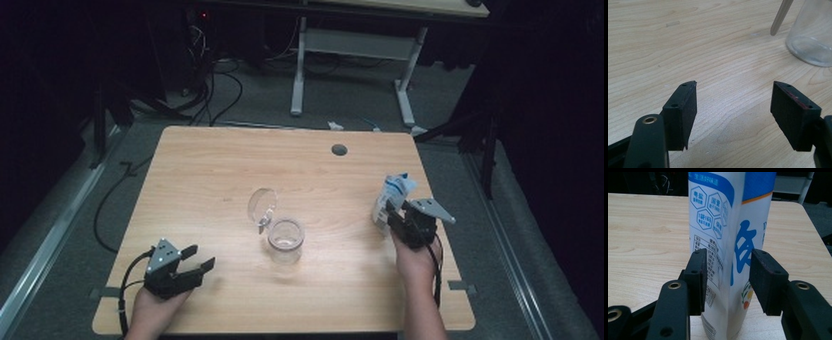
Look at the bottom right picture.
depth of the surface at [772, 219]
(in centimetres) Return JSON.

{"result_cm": 34.3}

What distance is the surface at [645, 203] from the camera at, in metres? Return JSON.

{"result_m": 0.405}

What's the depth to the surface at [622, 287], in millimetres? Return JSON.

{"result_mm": 210}

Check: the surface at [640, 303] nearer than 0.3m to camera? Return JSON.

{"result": true}

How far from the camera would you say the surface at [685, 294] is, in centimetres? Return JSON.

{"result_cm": 6.3}

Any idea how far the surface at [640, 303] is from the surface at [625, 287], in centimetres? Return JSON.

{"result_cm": 4.0}

